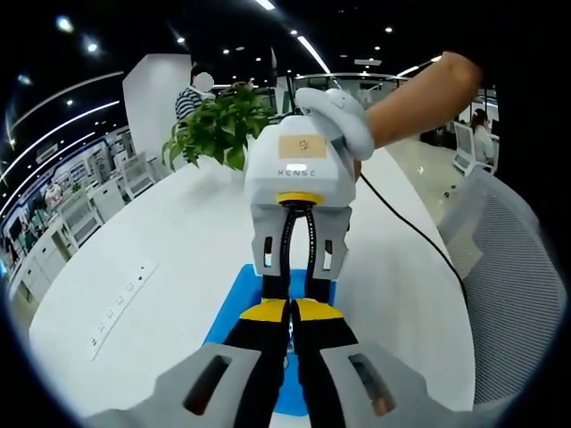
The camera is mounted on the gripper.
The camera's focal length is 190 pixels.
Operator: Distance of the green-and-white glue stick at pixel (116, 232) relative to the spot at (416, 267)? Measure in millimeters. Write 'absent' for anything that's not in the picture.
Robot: absent
Operator: Does this frame include the container? Return a boolean.
Robot: True
Operator: Tell me how far it is between the spot at (226, 119) and the spot at (169, 150). Measure in millimeters.
Robot: Roughly 202 millimeters.
